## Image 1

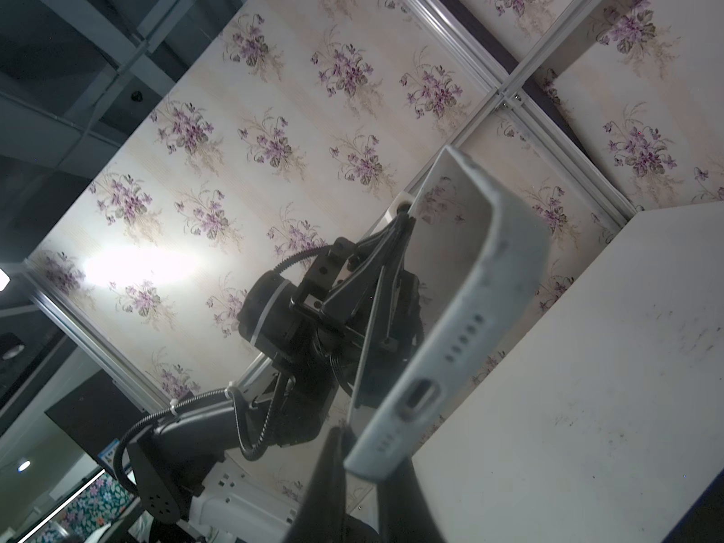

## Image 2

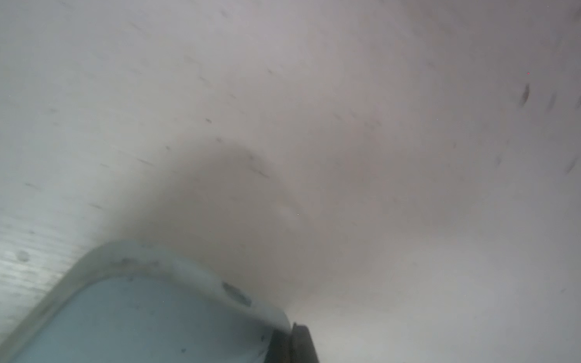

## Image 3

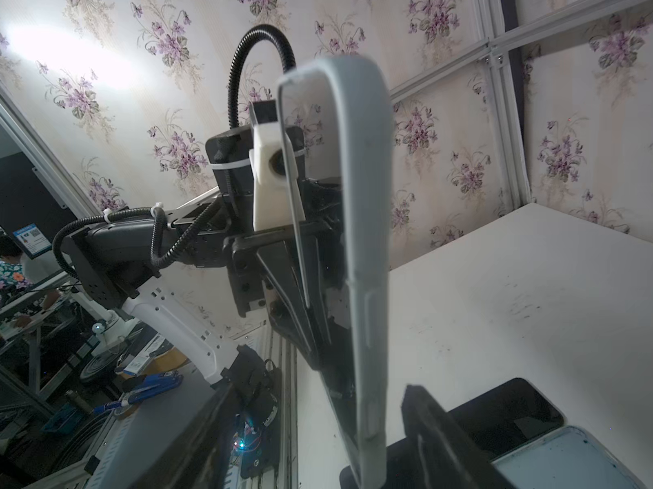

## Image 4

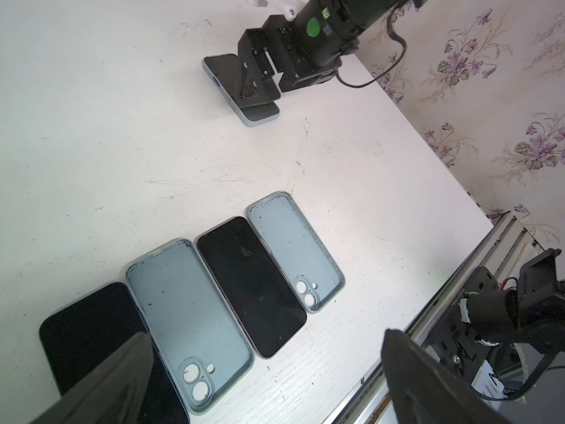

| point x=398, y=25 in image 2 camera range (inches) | 3.8 |
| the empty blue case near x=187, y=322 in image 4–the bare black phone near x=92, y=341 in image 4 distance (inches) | 3.2 |
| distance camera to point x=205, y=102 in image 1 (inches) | 27.4 |
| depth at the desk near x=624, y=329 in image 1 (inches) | 19.0 |
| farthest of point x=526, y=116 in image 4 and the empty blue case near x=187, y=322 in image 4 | point x=526, y=116 in image 4 |
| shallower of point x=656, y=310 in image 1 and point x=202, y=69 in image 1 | point x=656, y=310 in image 1 |
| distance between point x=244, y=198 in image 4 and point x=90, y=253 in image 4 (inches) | 7.1 |
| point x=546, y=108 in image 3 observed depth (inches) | 25.9 |
